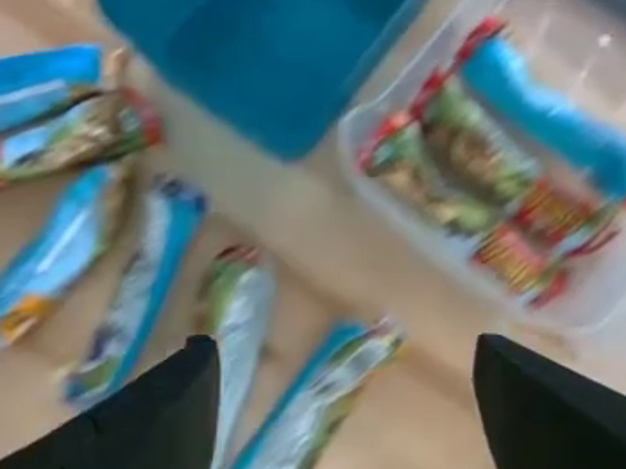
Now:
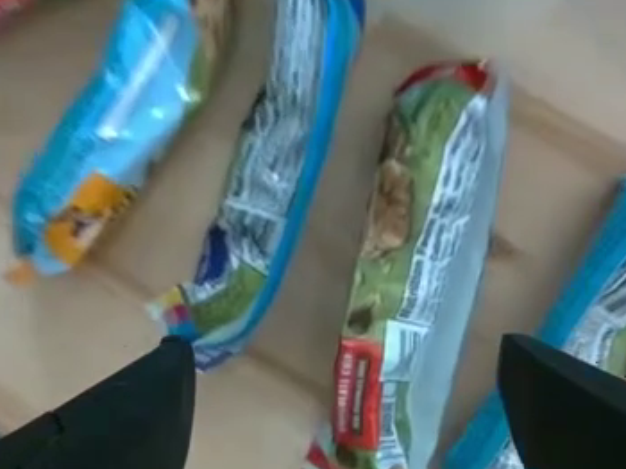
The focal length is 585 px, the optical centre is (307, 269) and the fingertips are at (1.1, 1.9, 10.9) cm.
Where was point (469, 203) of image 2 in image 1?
[247, 326]
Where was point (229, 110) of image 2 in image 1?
[119, 258]
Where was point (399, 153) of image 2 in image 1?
[210, 295]
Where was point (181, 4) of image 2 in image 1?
[95, 200]
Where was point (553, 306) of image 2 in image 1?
[288, 390]
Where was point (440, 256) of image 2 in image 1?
[231, 354]
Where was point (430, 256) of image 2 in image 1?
[225, 354]
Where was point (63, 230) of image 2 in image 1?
[9, 323]
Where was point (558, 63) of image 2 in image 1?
[311, 249]
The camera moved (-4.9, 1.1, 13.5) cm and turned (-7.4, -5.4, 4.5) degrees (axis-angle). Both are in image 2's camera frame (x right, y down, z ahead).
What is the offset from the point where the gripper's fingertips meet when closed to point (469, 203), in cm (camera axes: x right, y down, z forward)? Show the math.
In image 1: (247, 326)
Lens distortion: small
Without the rotation = (247, 326) rotated by (7.4, 5.4, -4.5) degrees = (304, 253)
Disparity in x = 304 − 469 = -165 px
Pixels from centre = 304 − 307 = -3 px
Depth = (focal length × move right − pixels from centre × move ahead) / disparity = (585 × (-4.9) − (-3) × 13.5) / (-165) = (-2866.5 − (-40.5)) / (-165) = -2826 / (-165) = 17.1 cm
Right of the camera = (x − centre x) × depth / focal length = (469 − 307) × 17.1 / 585 = 4.7 cm
Down from the camera = (y − centre y) × depth / focal length = (203 − 269) × 17.1 / 585 = -1.9 cm
From the fingertips = (right, down, depth) − fingertips = (4.7, -1.9, 17.1) − (1.1, 1.9, 10.9) = (3.6, -3.8, 6.2) cm
Is that point where the fingertips would close? no
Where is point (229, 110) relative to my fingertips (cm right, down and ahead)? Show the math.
In image 1: (119, 258)
Lens distortion: small
Without the rotation = (119, 258) rotated by (7.4, 5.4, -4.5) degrees = (174, 196)
Disparity in y = 196 − 110 = 86 px
Pixels from centre = 196 − 269 = -73 px
Depth = (focal length × move down − pixels from centre × move ahead) / disparity = (585 × 1.1 − (-73) × 13.5) / 86 = (643.5 − (-985.5)) / 86 = 1629 / 86 = 18.9 cm
Right of the camera = (x − centre x) × depth / focal length = (229 − 307) × 18.9 / 585 = -2.5 cm
Down from the camera = (y − centre y) × depth / focal length = (110 − 269) × 18.9 / 585 = -5.1 cm
From the fingertips = (right, down, depth) − fingertips = (-2.5, -5.1, 18.9) − (1.1, 1.9, 10.9) = (-3.6, -7.0, 8.0) cm
Is that point where the fingertips would close? no
